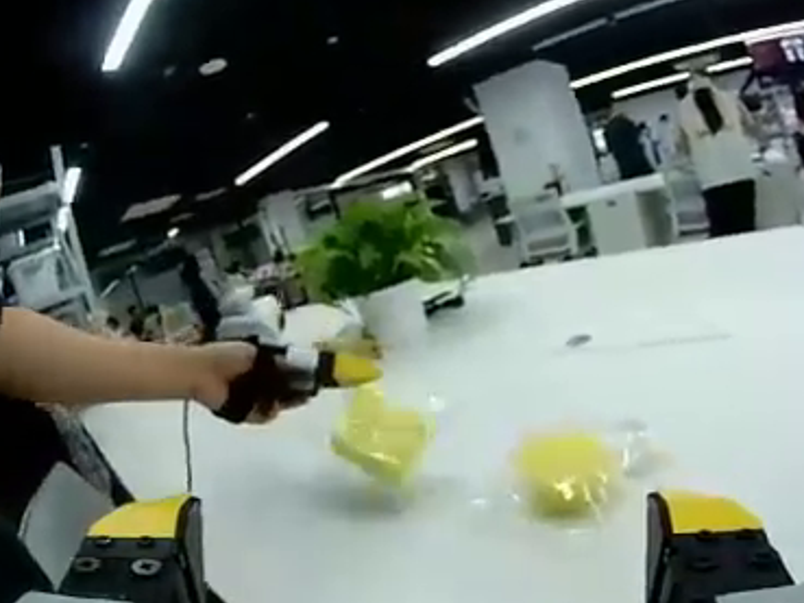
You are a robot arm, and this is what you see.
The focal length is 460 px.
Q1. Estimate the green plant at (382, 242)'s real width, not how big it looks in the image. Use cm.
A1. I'd put it at 17.7 centimeters.

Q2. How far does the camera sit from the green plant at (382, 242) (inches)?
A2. Approximately 36.9 inches.

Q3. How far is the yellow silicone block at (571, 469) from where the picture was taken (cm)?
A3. About 33.9 centimeters.

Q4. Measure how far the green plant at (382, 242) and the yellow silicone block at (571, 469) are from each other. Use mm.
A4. Close to 682 millimeters.

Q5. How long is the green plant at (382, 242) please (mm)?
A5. Maybe 367 millimeters.

